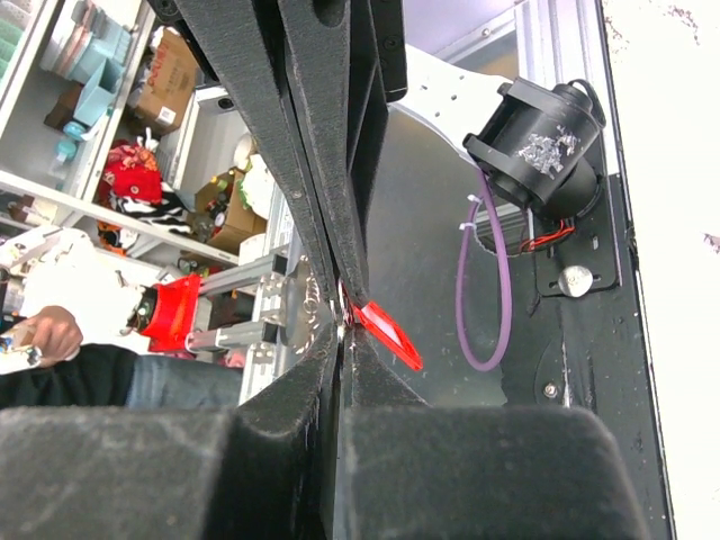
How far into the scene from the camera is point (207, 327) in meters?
0.881

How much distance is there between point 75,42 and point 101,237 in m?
0.784

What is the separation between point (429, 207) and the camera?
1.832ft

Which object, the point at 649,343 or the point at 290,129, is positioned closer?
the point at 290,129

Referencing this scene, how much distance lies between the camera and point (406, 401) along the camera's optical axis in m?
0.082

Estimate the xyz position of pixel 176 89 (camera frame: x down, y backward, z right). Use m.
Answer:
(-0.831, -1.989, -0.849)

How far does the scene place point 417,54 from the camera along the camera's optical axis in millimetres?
385

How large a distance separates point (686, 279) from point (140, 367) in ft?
3.543

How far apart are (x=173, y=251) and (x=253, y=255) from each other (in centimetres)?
41.0

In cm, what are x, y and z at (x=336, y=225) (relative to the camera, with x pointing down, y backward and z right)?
(-1.3, -12.5, -0.7)

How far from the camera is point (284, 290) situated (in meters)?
0.725

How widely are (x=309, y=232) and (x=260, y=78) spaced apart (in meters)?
0.042

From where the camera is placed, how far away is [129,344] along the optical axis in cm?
108.6

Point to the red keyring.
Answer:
[388, 335]

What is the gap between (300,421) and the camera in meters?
0.070

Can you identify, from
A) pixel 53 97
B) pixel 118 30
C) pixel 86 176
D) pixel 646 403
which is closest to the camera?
pixel 646 403

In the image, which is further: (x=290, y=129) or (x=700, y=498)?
(x=700, y=498)

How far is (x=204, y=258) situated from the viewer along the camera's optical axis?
6.754ft
